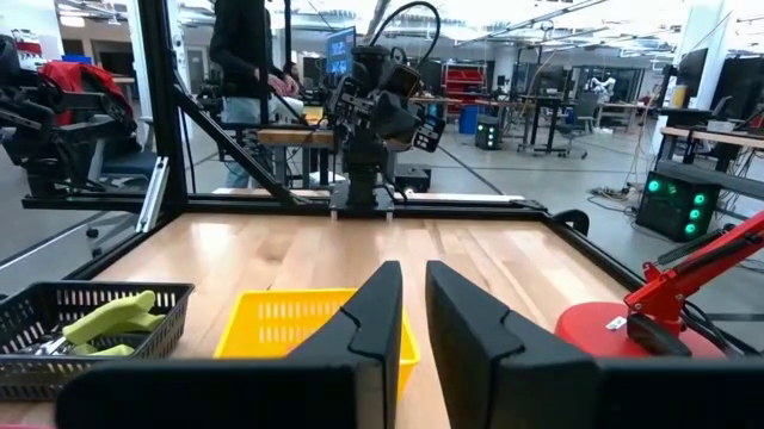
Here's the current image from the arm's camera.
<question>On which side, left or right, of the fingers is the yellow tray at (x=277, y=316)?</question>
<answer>left</answer>
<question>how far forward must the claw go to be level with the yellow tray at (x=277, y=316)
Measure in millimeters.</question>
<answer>approximately 214 mm</answer>
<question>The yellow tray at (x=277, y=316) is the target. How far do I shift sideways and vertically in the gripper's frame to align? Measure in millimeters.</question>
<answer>109 mm left; 166 mm down</answer>
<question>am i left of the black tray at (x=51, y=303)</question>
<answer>nope</answer>
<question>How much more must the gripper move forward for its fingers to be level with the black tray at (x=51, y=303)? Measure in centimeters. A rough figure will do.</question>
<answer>approximately 23 cm</answer>
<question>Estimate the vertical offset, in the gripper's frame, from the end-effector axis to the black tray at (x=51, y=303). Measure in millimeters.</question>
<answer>163 mm down</answer>
